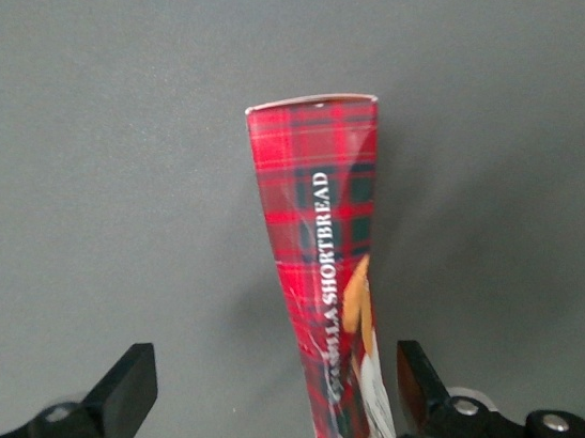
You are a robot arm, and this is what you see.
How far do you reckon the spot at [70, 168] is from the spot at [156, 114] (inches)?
Around 2.3 inches, point to point.
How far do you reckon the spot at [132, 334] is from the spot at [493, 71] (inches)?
Around 10.2 inches, point to point.
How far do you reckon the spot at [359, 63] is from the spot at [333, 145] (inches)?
Around 4.7 inches, point to point.
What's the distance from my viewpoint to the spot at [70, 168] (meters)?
Close to 0.235 meters.
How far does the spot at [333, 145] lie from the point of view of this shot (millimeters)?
I'd estimate 125 millimeters.
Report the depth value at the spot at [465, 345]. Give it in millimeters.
251 millimeters, roughly.
